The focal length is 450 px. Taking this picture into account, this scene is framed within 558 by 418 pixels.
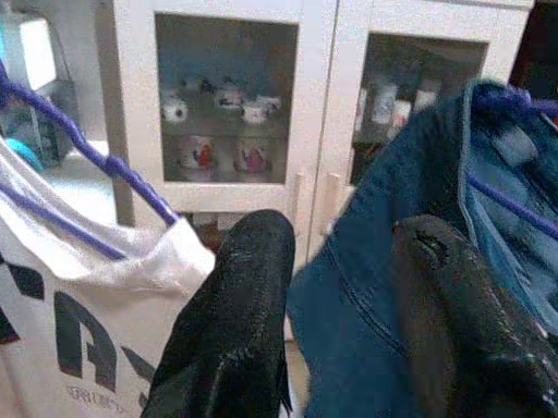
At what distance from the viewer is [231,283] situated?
7.1cm

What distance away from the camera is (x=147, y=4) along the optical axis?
703 mm

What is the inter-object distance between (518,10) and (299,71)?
0.42 m

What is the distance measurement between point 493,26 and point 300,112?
1.291 ft

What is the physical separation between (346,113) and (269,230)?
0.79 meters

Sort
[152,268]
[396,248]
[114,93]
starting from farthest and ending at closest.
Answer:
[114,93] → [152,268] → [396,248]

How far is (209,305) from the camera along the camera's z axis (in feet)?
0.23

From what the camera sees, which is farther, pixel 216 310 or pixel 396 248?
pixel 396 248

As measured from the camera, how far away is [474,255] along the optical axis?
75 mm

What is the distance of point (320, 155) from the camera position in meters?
0.87

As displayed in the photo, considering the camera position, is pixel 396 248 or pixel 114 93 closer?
pixel 396 248

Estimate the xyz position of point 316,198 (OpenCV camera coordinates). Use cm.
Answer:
(7.8, -2.0, 90.1)

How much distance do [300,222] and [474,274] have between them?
853 mm

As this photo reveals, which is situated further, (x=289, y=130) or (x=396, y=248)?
(x=289, y=130)

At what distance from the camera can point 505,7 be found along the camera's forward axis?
77.4 centimetres

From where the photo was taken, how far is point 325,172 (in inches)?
34.79

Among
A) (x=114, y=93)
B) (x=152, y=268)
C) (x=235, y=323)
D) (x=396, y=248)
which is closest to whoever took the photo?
(x=235, y=323)

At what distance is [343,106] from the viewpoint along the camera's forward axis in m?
0.83

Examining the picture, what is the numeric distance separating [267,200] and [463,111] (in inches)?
26.38

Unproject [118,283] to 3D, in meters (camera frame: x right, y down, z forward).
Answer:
(-0.094, 0.044, 0.266)

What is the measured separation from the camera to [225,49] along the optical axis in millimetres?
798

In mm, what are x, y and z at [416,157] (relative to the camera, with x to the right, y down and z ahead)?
(89, -33, 279)

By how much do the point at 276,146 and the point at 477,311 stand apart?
0.85m
